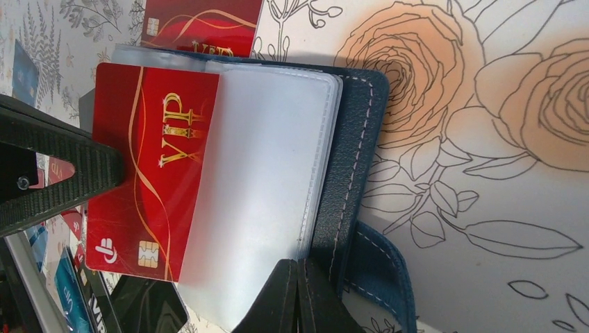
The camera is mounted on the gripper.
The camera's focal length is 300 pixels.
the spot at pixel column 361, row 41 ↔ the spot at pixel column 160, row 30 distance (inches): 4.4
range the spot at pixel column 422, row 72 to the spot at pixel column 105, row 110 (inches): 4.6
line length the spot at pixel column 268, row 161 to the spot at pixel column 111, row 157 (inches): 2.5
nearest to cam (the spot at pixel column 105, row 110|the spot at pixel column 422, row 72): spot at pixel column 422, row 72
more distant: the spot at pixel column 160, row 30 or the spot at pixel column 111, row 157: spot at pixel column 160, row 30
